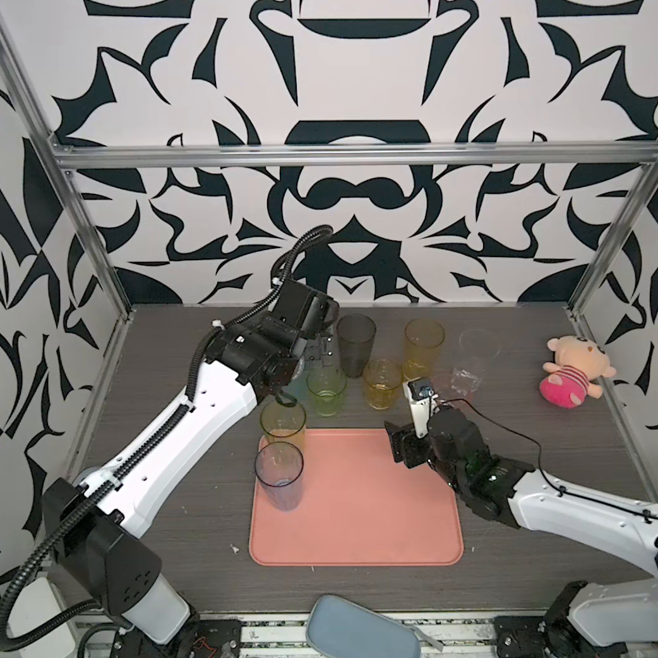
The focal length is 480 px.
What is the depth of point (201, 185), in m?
1.034
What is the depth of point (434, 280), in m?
1.237
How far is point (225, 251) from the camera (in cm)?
116.7
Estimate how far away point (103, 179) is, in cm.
102.8
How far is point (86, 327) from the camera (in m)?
1.128
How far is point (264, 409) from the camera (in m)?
0.873
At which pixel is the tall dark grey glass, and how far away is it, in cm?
(358, 331), 101.5 cm
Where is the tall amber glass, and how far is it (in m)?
(423, 336), 1.002 m
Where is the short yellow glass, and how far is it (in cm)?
(381, 377), 104.6 cm
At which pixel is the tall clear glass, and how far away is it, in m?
(477, 347), 0.981 m
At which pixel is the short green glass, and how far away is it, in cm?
(326, 389), 106.1 cm
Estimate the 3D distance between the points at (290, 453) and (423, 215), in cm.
62.7
